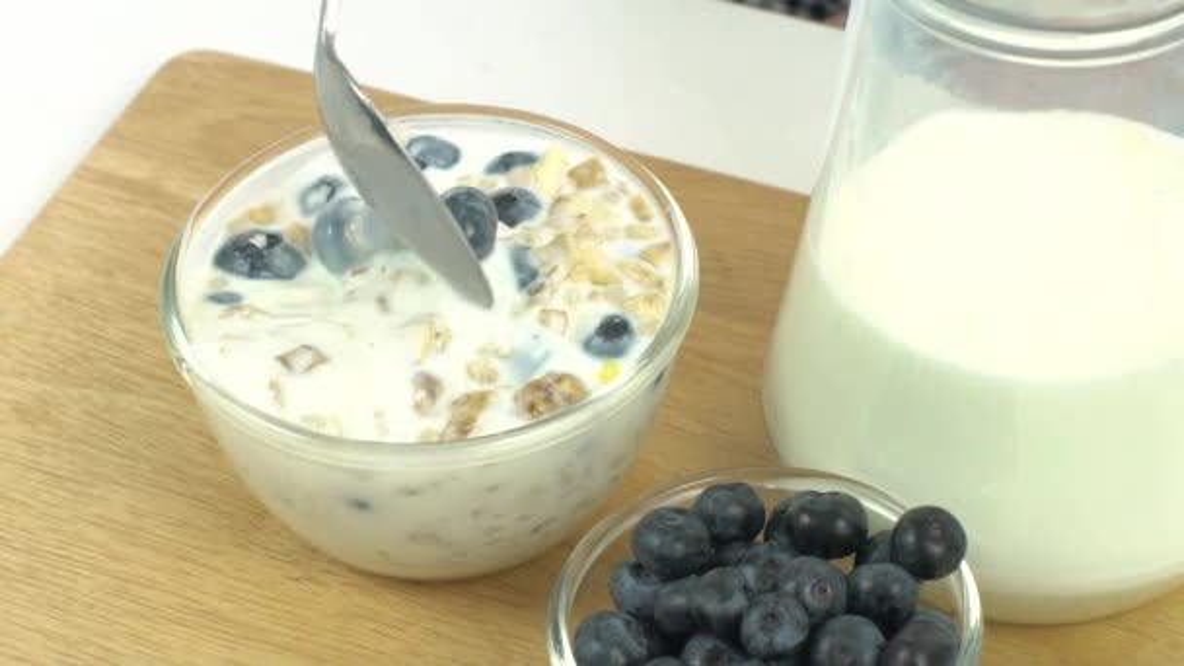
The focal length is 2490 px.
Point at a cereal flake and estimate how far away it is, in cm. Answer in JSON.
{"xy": [550, 394], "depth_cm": 57.4}
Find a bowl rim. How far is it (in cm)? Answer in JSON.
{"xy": [483, 443], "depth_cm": 55.8}
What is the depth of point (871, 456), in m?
0.59
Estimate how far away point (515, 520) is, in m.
0.59
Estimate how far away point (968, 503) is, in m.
0.58
